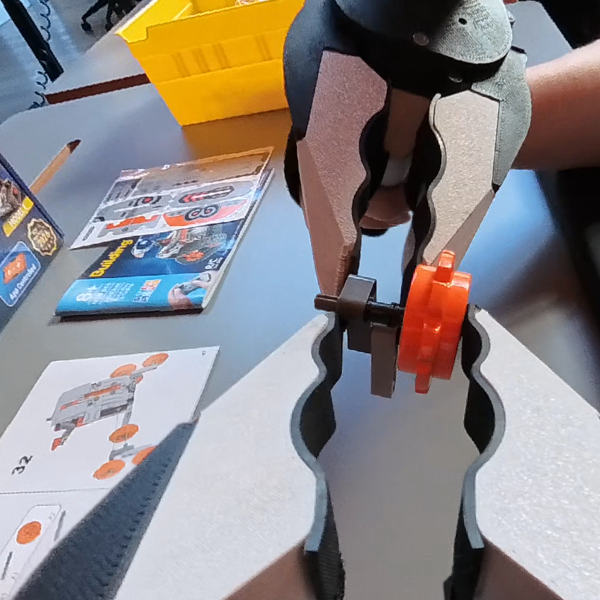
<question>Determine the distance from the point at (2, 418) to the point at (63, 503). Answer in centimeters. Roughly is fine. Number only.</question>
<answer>10</answer>
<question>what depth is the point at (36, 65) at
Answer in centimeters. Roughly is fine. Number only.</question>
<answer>447</answer>
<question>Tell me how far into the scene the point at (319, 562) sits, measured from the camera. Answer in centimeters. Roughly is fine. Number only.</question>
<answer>7</answer>
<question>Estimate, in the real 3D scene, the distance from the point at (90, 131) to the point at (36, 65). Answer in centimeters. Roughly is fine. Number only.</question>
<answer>431</answer>
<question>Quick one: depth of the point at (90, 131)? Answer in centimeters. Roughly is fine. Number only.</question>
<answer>73</answer>
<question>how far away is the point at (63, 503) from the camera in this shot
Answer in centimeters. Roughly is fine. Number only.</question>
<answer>28</answer>
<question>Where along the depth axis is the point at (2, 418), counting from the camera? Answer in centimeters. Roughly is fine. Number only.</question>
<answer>36</answer>
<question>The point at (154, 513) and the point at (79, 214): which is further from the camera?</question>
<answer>point at (79, 214)</answer>
